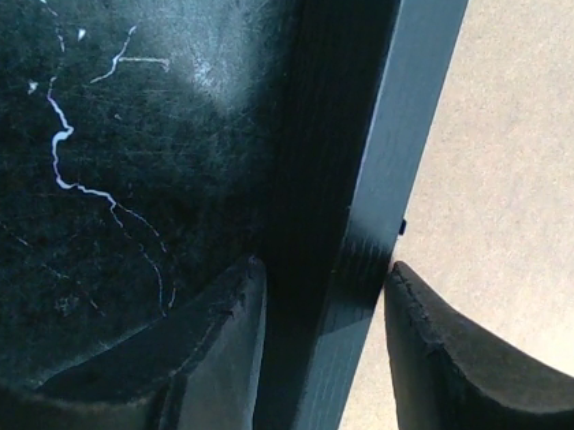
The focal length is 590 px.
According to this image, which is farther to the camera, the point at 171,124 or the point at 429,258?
the point at 429,258

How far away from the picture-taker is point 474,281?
0.623 ft

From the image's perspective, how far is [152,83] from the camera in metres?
0.11

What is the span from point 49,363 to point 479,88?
0.380 feet

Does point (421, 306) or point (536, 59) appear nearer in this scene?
point (421, 306)

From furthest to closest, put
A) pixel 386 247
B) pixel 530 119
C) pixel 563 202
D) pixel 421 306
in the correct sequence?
pixel 563 202 → pixel 530 119 → pixel 386 247 → pixel 421 306

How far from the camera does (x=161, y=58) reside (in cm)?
10.6

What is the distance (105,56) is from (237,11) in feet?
0.08

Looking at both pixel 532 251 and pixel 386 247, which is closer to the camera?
pixel 386 247

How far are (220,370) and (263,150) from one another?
55 millimetres

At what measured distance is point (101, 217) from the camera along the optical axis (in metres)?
0.12

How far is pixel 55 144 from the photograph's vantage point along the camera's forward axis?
104 mm

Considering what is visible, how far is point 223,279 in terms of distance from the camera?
0.408 ft

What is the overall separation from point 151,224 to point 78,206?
0.02 meters

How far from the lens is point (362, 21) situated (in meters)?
0.10

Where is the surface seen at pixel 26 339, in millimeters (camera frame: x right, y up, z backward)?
(-52, -25, -124)

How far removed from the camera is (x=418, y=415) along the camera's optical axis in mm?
91

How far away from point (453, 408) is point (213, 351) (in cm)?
3.7

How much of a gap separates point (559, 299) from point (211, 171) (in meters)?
0.17

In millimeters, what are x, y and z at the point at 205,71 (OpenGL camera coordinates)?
(-15, 27, -112)

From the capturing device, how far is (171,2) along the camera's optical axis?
0.10 metres

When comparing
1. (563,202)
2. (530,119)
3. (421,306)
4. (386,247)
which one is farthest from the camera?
(563,202)

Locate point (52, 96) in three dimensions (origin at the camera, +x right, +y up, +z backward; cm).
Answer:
(-3.8, 2.0, -9.9)
